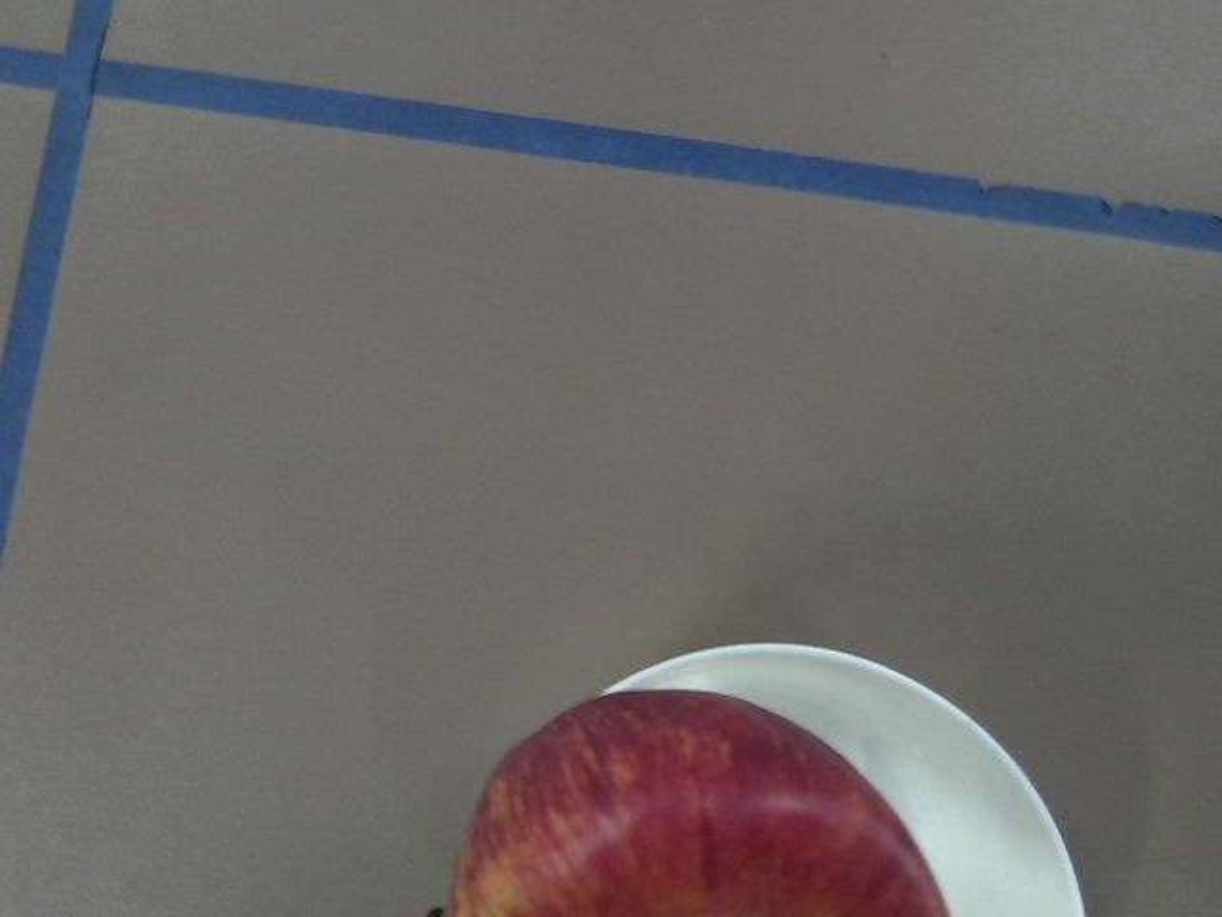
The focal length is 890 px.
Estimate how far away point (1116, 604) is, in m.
0.22
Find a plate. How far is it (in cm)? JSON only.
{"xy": [982, 826], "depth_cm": 19.4}
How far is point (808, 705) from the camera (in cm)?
20.1
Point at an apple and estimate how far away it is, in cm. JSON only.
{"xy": [778, 845], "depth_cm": 16.6}
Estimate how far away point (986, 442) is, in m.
0.22
